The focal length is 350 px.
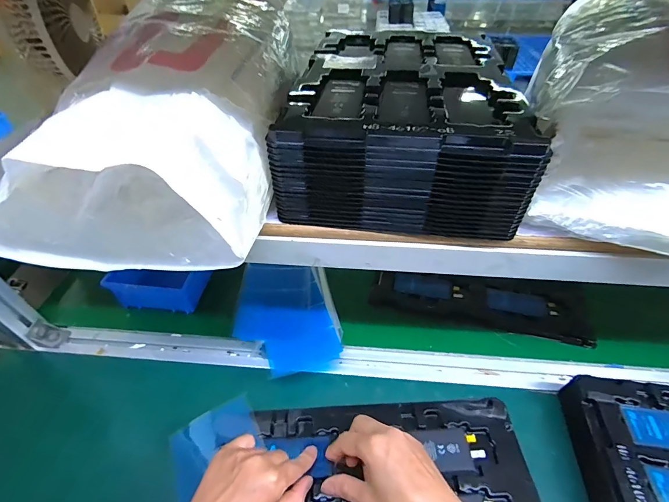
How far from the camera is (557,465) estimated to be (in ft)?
1.346

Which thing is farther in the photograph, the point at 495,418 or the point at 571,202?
the point at 495,418

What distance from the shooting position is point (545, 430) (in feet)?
1.425

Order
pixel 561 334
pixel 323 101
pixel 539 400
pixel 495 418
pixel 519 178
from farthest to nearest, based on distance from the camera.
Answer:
pixel 561 334, pixel 539 400, pixel 495 418, pixel 323 101, pixel 519 178

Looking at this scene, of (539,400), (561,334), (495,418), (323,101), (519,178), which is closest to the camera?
(519,178)

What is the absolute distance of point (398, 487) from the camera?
11.46 inches

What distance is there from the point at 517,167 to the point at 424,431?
298 mm

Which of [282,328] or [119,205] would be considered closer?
[119,205]

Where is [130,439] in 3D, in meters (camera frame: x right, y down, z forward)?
(-0.257, 0.237, 0.441)

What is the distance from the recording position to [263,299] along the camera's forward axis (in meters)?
0.506

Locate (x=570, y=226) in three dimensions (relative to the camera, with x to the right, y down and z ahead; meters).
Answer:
(0.218, -0.023, 0.324)

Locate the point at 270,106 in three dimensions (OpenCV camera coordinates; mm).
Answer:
(-61, -139, 337)

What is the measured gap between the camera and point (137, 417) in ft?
1.494

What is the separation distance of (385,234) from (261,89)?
7.21 inches

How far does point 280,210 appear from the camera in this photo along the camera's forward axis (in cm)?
35.4

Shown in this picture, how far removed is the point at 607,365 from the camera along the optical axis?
492 mm

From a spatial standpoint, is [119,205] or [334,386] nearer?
[119,205]

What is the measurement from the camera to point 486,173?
0.297 metres

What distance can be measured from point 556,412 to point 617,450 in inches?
3.05

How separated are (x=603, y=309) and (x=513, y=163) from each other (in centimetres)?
38.9

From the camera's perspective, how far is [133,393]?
1.531 feet

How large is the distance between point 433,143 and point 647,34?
0.261 meters

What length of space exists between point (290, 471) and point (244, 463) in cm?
4.5
